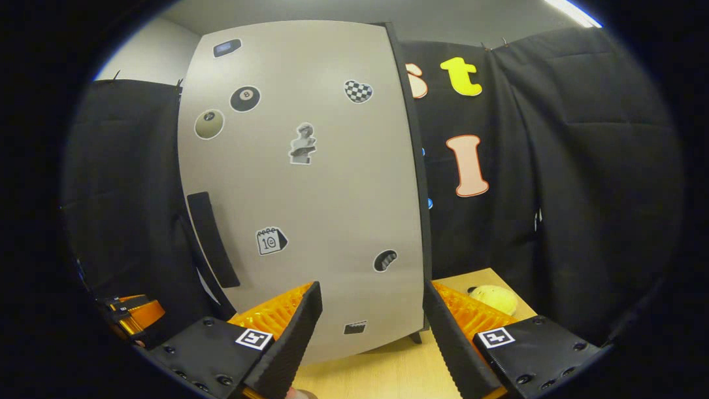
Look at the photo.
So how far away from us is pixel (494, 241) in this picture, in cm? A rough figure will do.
about 76 centimeters
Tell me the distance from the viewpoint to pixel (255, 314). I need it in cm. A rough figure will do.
about 9 centimeters
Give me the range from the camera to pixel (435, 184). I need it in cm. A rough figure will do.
about 76 centimeters
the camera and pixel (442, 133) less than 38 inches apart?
yes
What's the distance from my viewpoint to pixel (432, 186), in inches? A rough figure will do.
about 30 inches
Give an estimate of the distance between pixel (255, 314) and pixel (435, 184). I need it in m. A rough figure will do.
about 0.78 meters
